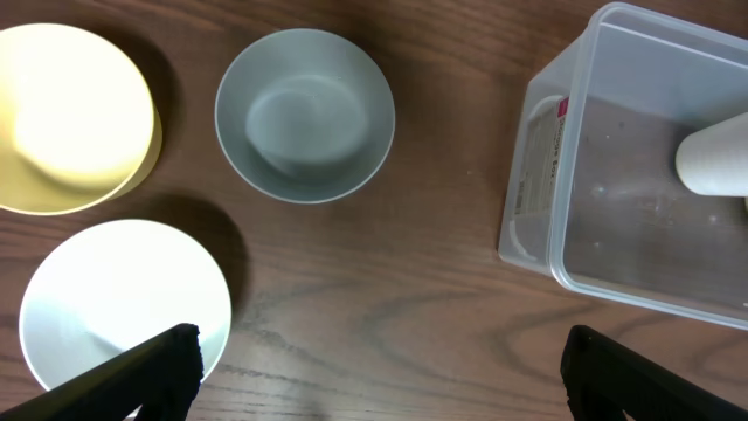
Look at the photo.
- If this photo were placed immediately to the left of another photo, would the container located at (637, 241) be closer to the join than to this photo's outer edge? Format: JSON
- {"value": "yes"}
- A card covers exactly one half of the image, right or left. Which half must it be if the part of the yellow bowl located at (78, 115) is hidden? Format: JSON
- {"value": "left"}
